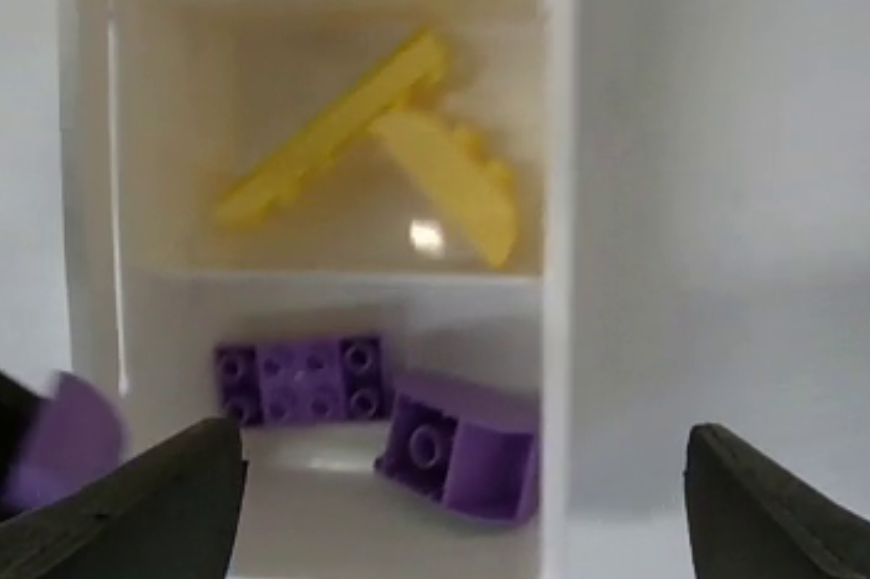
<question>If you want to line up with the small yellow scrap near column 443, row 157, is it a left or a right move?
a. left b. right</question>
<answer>a</answer>
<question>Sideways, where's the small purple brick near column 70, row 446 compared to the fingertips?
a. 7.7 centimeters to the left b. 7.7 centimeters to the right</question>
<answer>a</answer>
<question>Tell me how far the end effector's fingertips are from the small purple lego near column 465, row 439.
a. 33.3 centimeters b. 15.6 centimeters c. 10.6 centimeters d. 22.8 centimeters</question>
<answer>b</answer>
